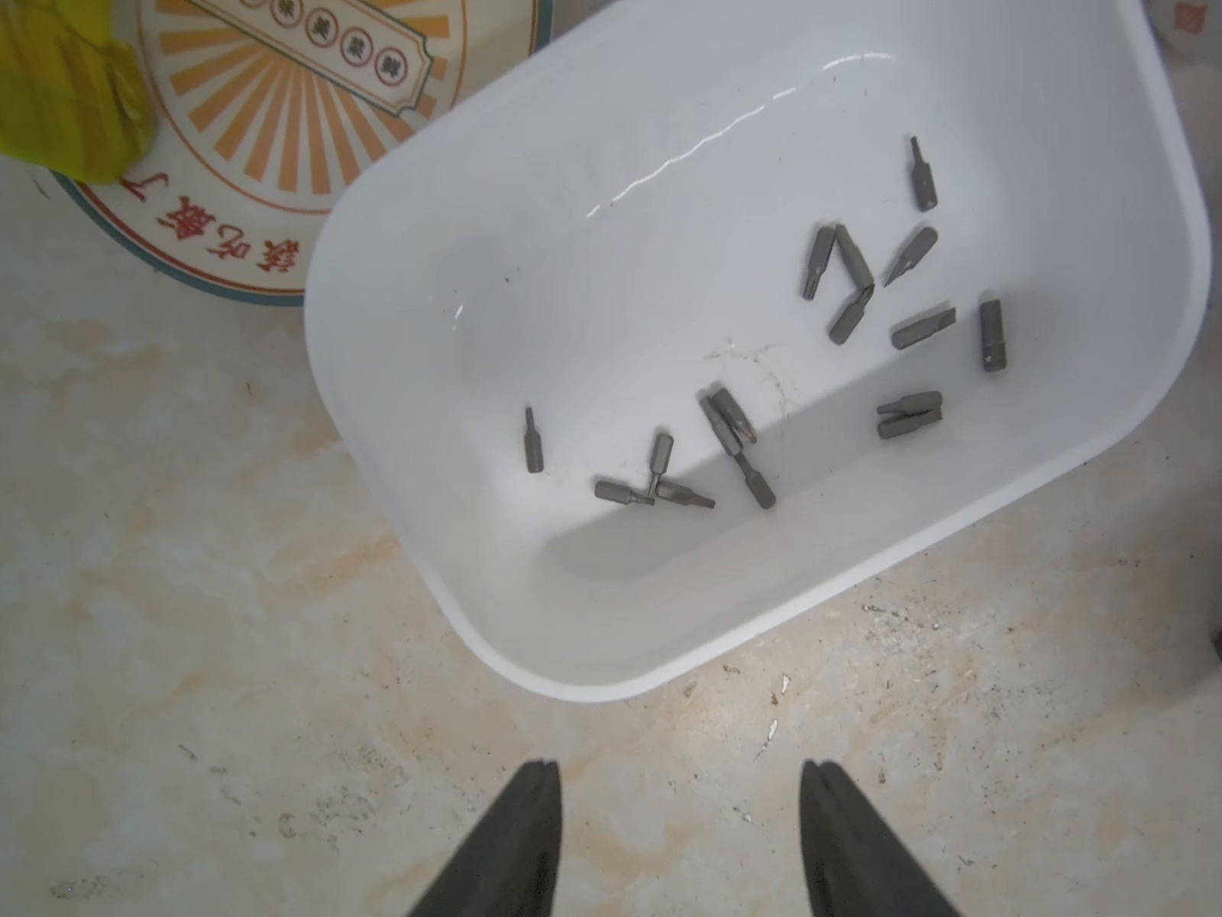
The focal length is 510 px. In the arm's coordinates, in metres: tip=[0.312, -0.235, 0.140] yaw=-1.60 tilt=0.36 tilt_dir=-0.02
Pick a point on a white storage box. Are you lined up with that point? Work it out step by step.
White storage box: pixel (589, 278)
Where the gripper would land: (658, 568)
Gap right in the image ≈ -0.027 m
Gap up in the image ≈ 0.109 m
Image right, in the arm's axes = (cos(yaw), sin(yaw)) = (cos(-1.60), sin(-1.60)) = (-0.029, -1.000)
Image up, in the arm's axes = (-sin(yaw), cos(yaw)) = (1.000, -0.029)
Move = gap right × image right + gap up × image up = -0.027 × (-0.029, -1.000) + 0.109 × (1.000, -0.029) = (0.110, 0.024) m
Goal = tip + move = (0.312, -0.235) + (0.110, 0.024) = (0.422, -0.211) m
Distance to move = √(0.110² + 0.024²) = 0.113 m
Lined up (within 0.02 m)? 0.113 ≥ 0.02, so no
